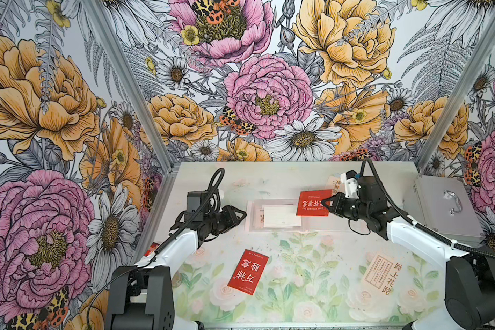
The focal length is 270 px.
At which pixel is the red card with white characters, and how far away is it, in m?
(246, 276), 0.900 m
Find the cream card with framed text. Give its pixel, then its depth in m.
(383, 272), 0.908 m
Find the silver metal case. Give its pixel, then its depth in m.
(449, 205), 0.914 m
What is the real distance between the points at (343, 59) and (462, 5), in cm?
36.6
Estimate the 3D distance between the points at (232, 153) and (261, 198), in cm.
27.9
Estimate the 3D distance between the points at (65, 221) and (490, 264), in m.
0.95
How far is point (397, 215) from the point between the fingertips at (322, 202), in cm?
28.4
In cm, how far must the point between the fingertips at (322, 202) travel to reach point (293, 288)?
30.0
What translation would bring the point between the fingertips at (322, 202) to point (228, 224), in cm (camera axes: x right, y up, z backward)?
-29.7, -6.2, 8.1
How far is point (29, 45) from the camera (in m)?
0.59
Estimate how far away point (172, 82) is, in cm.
97.0
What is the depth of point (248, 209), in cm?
107.7
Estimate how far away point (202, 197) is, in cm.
73.0
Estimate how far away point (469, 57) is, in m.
0.91
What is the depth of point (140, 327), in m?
0.43
